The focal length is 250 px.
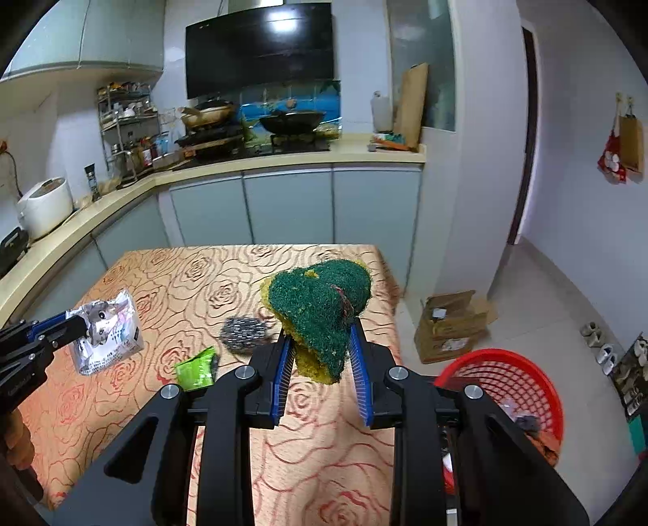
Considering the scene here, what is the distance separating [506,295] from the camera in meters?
1.26

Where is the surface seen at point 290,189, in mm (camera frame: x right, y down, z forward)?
(-124, -307, 969)

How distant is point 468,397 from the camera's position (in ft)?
0.20

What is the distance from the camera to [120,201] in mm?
674

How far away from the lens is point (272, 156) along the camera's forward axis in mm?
920

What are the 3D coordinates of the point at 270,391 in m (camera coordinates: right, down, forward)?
(-0.016, 0.040, 0.071)

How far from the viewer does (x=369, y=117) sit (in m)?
1.27

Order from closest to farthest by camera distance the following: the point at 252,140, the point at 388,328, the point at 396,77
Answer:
the point at 388,328
the point at 396,77
the point at 252,140

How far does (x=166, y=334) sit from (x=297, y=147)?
977mm

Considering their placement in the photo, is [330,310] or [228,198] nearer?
[330,310]

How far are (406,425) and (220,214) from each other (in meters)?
1.09

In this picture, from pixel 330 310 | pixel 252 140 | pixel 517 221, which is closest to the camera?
pixel 330 310

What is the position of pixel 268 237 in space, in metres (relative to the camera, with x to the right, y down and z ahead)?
(-0.235, -0.128, 1.084)

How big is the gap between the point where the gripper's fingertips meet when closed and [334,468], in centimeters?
15.3

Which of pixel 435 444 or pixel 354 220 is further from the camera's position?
pixel 354 220

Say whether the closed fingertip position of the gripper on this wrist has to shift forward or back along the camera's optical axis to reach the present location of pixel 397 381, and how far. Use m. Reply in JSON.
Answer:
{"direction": "back", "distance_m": 0.055}

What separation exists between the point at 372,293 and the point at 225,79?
4.567 ft

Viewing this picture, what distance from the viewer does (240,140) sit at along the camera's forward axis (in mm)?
1246

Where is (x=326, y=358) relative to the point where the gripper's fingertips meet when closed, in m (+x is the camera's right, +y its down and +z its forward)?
(0.001, -0.001, -0.038)

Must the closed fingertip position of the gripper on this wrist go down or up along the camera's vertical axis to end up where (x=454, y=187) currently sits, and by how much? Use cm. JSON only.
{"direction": "up", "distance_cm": 29.6}

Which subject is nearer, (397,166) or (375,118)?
(397,166)

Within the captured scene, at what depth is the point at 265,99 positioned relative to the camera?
1.19m

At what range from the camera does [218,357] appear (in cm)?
28.2

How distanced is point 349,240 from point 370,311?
0.79 meters

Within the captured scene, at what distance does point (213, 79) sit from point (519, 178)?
1556mm

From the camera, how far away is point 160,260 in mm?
484

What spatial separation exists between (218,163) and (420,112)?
2.788 feet
